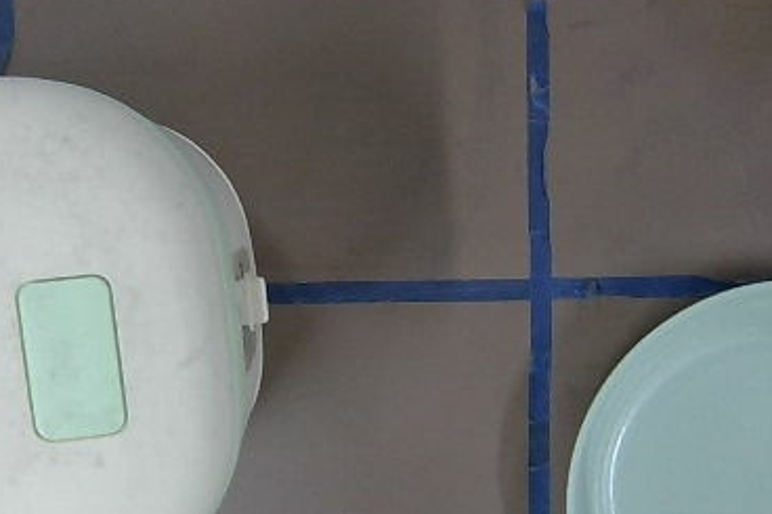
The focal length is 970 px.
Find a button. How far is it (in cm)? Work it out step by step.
Pixel: (68, 315)
Endpoints: (61, 280), (83, 438)
Apparent span = √((83 − 61)² + (438 − 280)²) = 160 px
Physical span ≈ 4.4 cm
Depth = focal length × physical span / apparent span = 970 × 4.4 / 160 = 26.7 cm
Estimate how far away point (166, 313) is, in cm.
27.3
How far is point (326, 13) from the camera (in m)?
0.44
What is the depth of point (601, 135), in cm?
44.8
